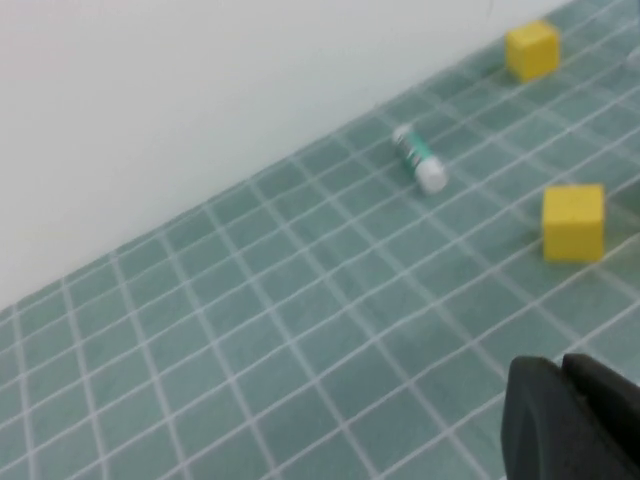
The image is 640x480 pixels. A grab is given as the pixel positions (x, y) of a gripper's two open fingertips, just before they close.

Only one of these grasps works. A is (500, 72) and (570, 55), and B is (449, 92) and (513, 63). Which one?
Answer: A

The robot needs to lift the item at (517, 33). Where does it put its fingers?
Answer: [[498, 74], [566, 47]]

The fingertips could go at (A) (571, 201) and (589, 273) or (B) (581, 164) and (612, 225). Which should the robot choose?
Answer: A

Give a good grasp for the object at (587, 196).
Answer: [[528, 237], [620, 235]]

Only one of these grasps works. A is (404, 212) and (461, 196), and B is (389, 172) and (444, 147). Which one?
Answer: B

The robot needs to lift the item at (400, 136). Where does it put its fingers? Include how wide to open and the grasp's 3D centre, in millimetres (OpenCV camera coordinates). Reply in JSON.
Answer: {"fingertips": [[396, 171], [442, 154]], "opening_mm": 44, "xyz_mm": [88, -75, 550]}

